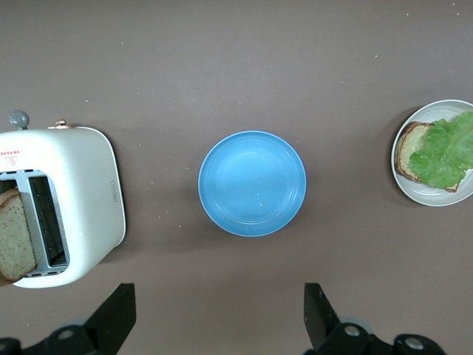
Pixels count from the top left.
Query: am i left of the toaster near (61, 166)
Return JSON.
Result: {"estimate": false}
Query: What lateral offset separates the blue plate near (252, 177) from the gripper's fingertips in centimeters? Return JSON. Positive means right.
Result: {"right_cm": 3.5}
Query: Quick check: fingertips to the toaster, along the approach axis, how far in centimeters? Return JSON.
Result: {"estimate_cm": 21.7}
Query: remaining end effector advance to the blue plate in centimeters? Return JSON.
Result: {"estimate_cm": 37.9}
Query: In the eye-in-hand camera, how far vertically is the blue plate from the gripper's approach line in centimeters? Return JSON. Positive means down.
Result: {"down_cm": -3.6}
